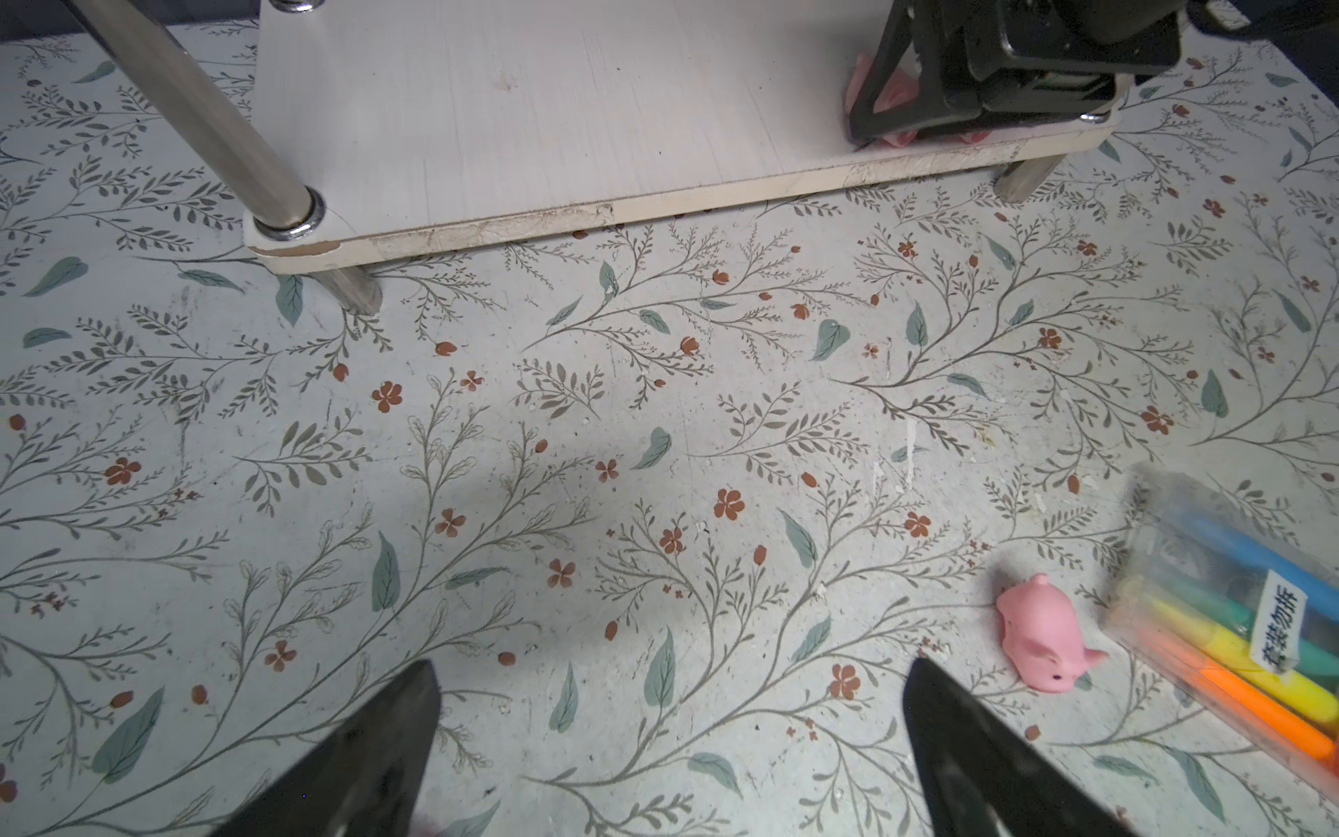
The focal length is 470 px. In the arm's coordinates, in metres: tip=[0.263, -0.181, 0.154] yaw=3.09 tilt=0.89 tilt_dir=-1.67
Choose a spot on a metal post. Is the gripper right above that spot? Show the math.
Metal post: pixel (286, 207)
Going straight down, the gripper lands at: (648, 665)
Offset right in the image ≈ -0.166 m
Offset up in the image ≈ 0.177 m
Image right, in the arm's axes = (cos(yaw), sin(yaw)) = (cos(3.09), sin(3.09)) = (-0.999, 0.052)
Image up, in the arm's axes = (-sin(yaw), cos(yaw)) = (-0.052, -0.999)
Move = offset right * image right + offset up * image up = -0.166 * (-0.999, 0.052) + 0.177 * (-0.052, -0.999) = (0.157, -0.185) m
Goal = tip + move = (0.263, -0.181) + (0.157, -0.185) = (0.420, -0.366) m
Distance to move = sqrt(0.157^2 + (-0.185)^2) = 0.243 m
Lined up (within 0.02 m)? 0.243 >= 0.02, so no
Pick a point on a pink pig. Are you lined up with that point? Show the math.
Pink pig: pixel (1043, 640)
Going straight down, the gripper lands at: (648, 665)
Offset right in the image ≈ 0.183 m
Offset up in the image ≈ 0.007 m
Image right, in the arm's axes = (cos(yaw), sin(yaw)) = (cos(3.09), sin(3.09)) = (-0.999, 0.052)
Image up, in the arm's axes = (-sin(yaw), cos(yaw)) = (-0.052, -0.999)
Move = offset right * image right + offset up * image up = 0.183 * (-0.999, 0.052) + 0.007 * (-0.052, -0.999) = (-0.183, 0.003) m
Goal = tip + move = (0.263, -0.181) + (-0.183, 0.003) = (0.080, -0.178) m
Distance to move = sqrt((-0.183)^2 + 0.003^2) = 0.183 m
Lined up (within 0.02 m)? 0.183 >= 0.02, so no
